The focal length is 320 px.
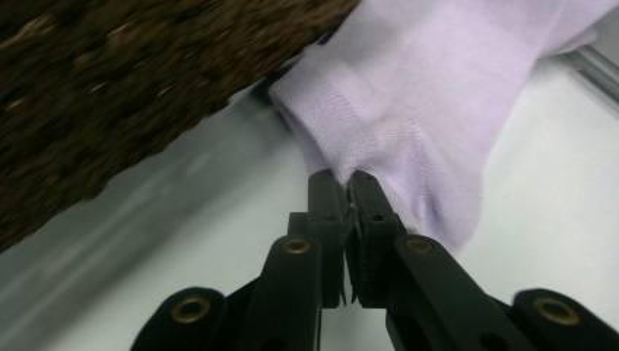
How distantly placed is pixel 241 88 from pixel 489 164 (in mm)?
107

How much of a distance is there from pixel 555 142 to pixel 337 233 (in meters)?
0.130

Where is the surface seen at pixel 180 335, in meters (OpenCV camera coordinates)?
(-0.020, 0.025, 0.049)

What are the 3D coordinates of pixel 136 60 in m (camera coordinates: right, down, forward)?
(-0.045, -0.030, 0.082)

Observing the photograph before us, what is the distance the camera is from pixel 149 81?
0.089 meters

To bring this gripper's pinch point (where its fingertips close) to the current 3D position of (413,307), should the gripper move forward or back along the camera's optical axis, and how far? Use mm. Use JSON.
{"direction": "back", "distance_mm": 53}

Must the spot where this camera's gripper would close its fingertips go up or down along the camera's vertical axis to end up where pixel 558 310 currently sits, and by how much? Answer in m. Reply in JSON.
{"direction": "down", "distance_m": 0.017}

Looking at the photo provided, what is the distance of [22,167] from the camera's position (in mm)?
79

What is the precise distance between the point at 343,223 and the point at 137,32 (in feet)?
0.223

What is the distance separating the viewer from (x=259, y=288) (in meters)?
0.056

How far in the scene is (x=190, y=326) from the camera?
0.051 metres

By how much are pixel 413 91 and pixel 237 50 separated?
6.5cm

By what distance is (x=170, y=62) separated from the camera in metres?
0.089

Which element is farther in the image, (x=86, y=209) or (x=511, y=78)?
(x=511, y=78)

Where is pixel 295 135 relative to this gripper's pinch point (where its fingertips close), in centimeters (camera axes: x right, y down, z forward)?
(-1.6, -2.2, 0.9)

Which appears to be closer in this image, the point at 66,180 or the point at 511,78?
the point at 66,180

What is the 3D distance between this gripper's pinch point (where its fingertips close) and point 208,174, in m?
0.048

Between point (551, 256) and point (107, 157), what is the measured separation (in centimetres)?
16.4

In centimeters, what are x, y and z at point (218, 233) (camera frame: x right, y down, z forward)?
(-3.1, 2.0, 10.9)

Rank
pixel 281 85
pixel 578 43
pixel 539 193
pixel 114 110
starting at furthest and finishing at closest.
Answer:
1. pixel 578 43
2. pixel 539 193
3. pixel 281 85
4. pixel 114 110

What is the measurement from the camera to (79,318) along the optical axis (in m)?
0.094

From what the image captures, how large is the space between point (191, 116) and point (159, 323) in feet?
0.245

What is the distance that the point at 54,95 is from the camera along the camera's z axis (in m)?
0.073

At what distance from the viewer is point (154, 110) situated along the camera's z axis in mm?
95

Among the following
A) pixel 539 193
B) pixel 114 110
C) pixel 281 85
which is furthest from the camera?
pixel 539 193

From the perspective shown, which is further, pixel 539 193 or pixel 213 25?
pixel 539 193

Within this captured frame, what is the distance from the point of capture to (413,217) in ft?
0.324
